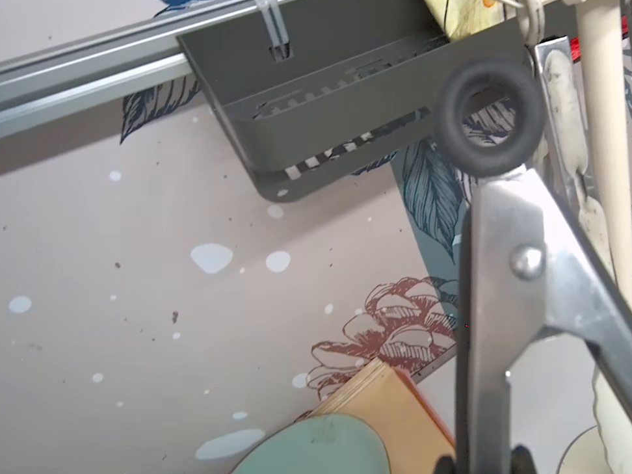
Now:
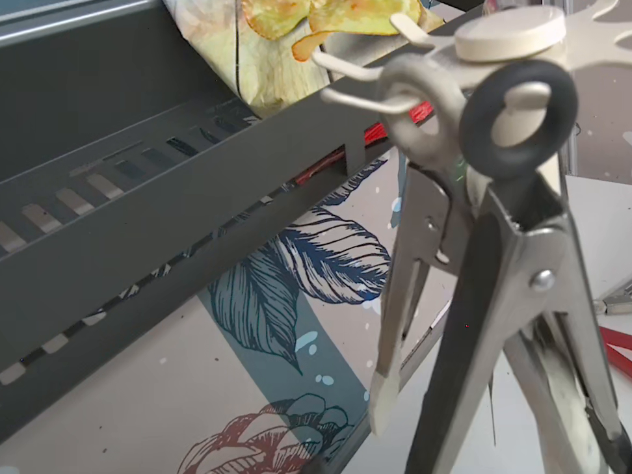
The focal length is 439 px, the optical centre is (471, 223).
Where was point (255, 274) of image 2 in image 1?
[434, 177]
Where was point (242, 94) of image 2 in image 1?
[446, 29]
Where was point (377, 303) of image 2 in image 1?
hidden
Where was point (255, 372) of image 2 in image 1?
[423, 249]
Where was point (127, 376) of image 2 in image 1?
[349, 221]
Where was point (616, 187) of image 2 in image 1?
out of view
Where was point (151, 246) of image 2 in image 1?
[387, 107]
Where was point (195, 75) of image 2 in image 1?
[419, 17]
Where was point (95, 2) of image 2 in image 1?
out of view
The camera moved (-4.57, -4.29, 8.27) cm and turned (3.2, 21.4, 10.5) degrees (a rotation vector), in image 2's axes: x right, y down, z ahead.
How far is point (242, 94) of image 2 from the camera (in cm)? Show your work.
In image 1: (446, 29)
Lens distortion: small, but non-square pixels can throw off triangulation
Estimated depth ≈ 24.1 cm
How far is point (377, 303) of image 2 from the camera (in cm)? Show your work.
In image 1: hidden, so can't triangulate
Estimated depth ≈ 55.5 cm
